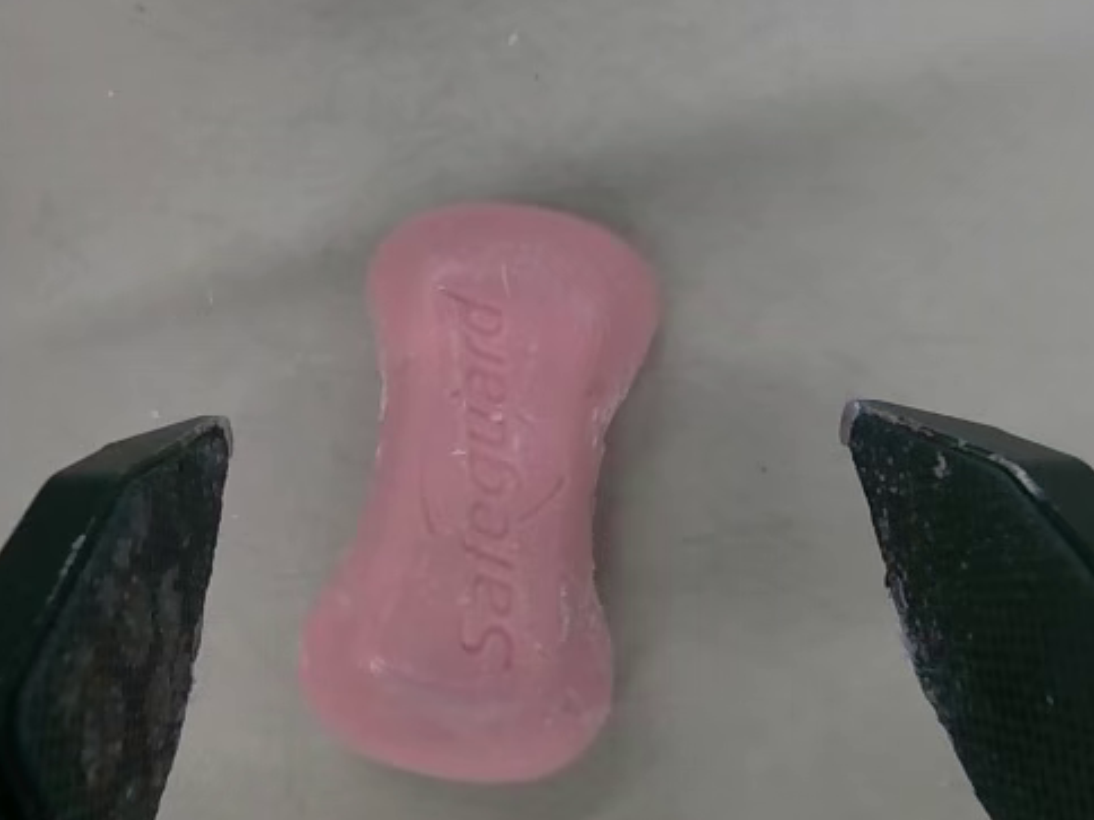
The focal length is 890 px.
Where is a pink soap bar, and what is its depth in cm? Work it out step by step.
Position in the image: (457, 644)
Opposite edges: (444, 775), (513, 206)
Size in pixels = √((513 − 444)² + (775 − 206)²) = 573 px
Actual size ≈ 8.8 cm
Depth = focal length × actual size / size in pixels = 890 × 8.8 / 573 = 13.7 cm
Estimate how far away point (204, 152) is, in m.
0.164
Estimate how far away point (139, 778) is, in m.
0.071
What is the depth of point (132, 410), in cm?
15.3
